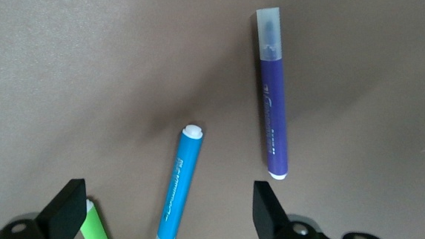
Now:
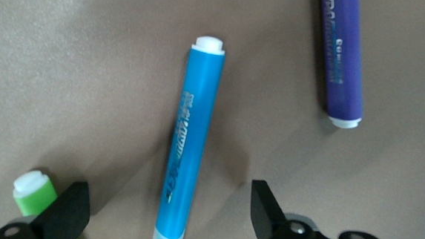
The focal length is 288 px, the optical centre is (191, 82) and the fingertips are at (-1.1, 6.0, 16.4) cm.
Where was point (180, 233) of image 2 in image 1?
out of view
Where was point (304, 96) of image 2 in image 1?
[252, 151]
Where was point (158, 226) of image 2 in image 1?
[158, 234]
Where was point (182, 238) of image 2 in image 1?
out of view
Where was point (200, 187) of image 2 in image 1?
[186, 210]
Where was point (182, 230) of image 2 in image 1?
[174, 237]
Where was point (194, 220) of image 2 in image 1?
[180, 229]
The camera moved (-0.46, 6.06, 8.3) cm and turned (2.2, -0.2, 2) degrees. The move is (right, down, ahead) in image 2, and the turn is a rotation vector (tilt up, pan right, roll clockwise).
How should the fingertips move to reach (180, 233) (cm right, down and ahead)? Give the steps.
In image 1: out of view, so can't triangulate
Depth ≈ 14.5 cm
Right of the camera = (x - centre x) × depth / focal length = (180 - 191) × 14.5 / 288 = -0.6 cm
Down from the camera = (y - centre y) × depth / focal length = (233 - 82) × 14.5 / 288 = 7.6 cm
From the fingertips = (right, down, depth) - fingertips = (-0.6, 7.6, 14.5) - (-1.1, 6.0, 16.4) = (0.5, 1.6, -1.9) cm
Would the fingertips close on that exact spot? maybe
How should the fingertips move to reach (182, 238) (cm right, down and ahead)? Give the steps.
In image 1: out of view, so can't triangulate
Depth ≈ 14.9 cm
Right of the camera = (x - centre x) × depth / focal length = (182 - 191) × 14.9 / 288 = -0.5 cm
Down from the camera = (y - centre y) × depth / focal length = (238 - 82) × 14.9 / 288 = 8.1 cm
From the fingertips = (right, down, depth) - fingertips = (-0.5, 8.1, 14.9) - (-1.1, 6.0, 16.4) = (0.6, 2.1, -1.5) cm
Would the fingertips close on that exact spot? no
